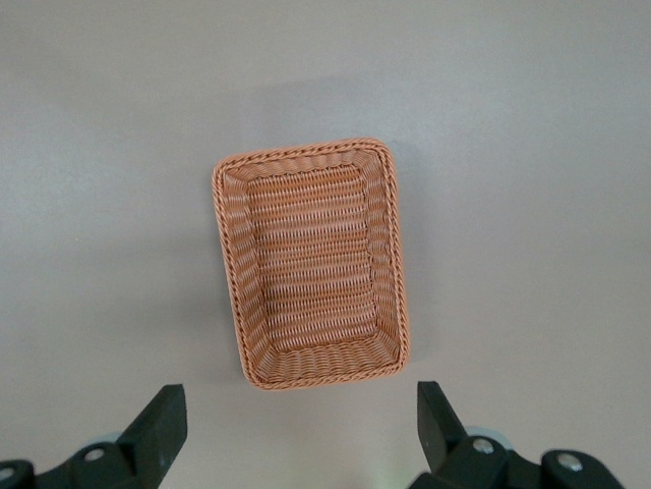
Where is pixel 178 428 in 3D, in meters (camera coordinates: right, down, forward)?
(-0.054, 0.066, 0.142)

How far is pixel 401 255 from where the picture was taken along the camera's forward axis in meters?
0.546

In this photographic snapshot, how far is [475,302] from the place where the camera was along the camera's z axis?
2.031 ft

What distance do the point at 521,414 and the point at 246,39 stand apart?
72.8cm

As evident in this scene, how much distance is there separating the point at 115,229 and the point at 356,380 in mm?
430

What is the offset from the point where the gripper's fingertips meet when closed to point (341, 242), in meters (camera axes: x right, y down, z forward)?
(0.031, -0.064, 0.432)

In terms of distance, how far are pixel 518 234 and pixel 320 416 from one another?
0.430 metres

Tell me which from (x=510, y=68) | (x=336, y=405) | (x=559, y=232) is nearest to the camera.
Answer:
(x=510, y=68)

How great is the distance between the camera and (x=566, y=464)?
93mm

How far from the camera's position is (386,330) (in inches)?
23.97

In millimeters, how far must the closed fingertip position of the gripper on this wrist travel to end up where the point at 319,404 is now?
526

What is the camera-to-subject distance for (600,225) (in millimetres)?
598

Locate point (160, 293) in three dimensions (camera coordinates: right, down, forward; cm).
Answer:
(-26.3, 7.5, 61.5)

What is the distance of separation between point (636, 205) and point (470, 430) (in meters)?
0.442

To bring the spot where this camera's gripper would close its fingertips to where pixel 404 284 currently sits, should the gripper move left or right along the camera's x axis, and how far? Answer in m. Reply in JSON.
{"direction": "right", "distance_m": 0.118}

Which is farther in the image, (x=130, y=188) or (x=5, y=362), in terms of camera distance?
(x=5, y=362)

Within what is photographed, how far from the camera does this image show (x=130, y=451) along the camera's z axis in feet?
0.368

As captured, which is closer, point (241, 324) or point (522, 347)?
point (241, 324)

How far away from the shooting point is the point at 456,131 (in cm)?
57.3

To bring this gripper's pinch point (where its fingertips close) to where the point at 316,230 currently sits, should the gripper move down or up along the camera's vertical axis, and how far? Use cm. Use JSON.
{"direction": "up", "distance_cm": 8.3}

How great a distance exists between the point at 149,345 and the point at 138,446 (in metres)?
0.576

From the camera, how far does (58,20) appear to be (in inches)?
21.45

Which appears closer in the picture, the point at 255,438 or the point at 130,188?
the point at 130,188

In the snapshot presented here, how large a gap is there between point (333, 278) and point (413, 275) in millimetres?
125

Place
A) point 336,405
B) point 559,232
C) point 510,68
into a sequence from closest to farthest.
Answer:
point 510,68 → point 559,232 → point 336,405

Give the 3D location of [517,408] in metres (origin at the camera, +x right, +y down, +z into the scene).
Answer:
(0.316, 0.270, 0.652)

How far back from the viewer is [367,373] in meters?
0.579
